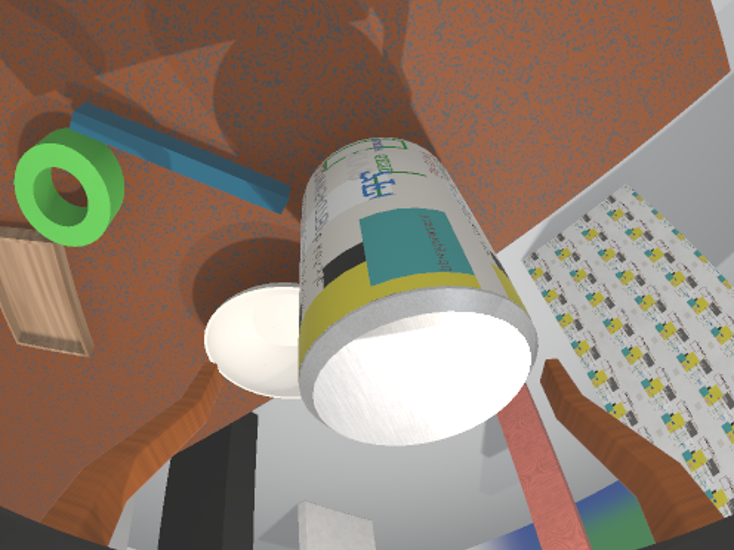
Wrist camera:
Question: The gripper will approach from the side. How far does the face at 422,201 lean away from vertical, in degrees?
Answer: 0°

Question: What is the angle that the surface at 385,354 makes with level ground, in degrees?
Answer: 0°

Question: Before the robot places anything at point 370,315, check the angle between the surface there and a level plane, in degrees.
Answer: 46°

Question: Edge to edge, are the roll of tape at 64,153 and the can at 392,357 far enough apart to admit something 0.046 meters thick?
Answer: Yes

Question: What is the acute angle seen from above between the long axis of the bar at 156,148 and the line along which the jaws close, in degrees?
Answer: 31°

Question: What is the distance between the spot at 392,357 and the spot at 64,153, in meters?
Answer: 0.162 meters

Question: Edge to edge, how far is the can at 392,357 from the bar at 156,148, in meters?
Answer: 0.007 meters

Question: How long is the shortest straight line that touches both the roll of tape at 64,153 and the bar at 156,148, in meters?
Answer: 0.005 meters

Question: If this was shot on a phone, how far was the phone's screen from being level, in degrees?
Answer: 39°

